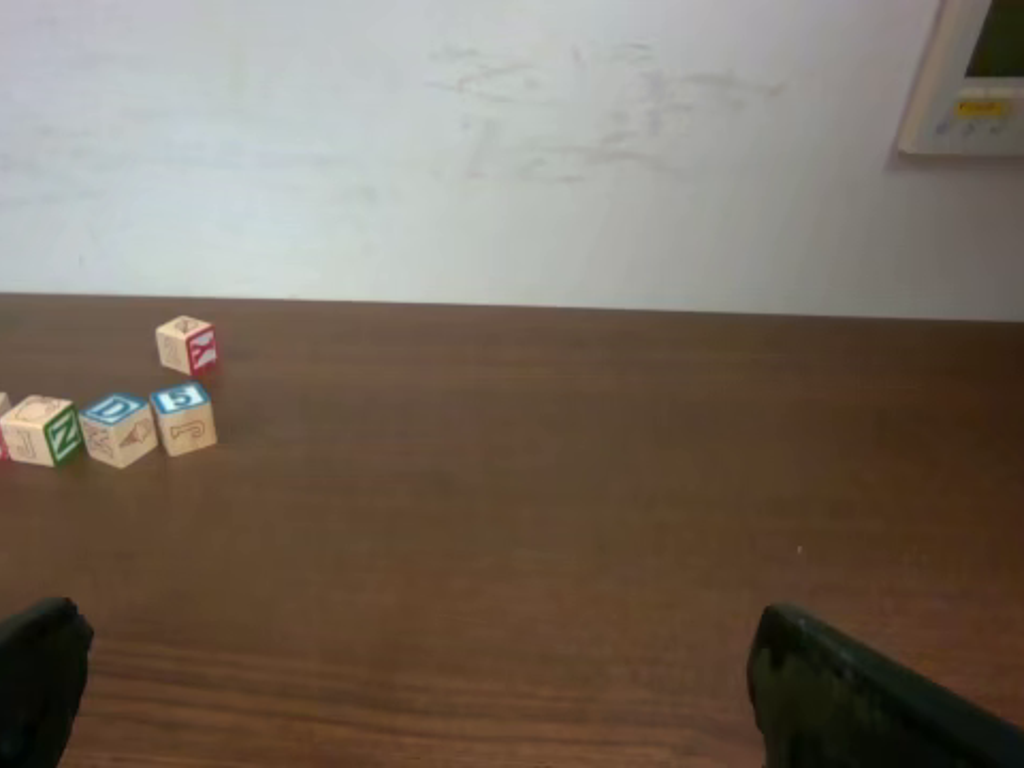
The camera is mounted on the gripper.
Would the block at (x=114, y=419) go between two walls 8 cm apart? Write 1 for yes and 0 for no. 1
